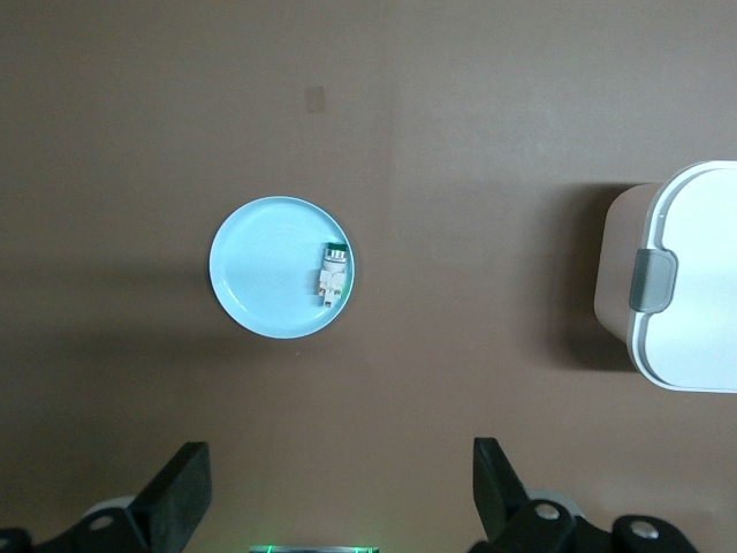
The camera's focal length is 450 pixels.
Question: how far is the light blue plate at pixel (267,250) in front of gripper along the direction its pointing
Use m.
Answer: 0.424 meters.

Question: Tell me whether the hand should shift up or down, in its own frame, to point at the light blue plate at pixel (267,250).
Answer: Up.

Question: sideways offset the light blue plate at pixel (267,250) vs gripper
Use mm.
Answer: Left 126 millimeters.

